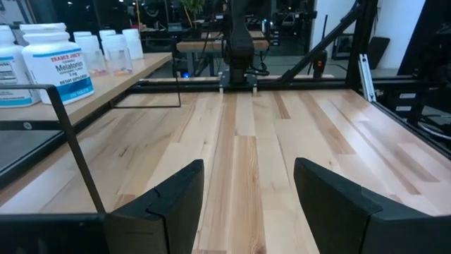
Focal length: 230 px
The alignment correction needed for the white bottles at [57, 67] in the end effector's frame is 19.7 cm to the left and 3.5 cm up.
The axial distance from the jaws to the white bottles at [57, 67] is 15.8 cm.
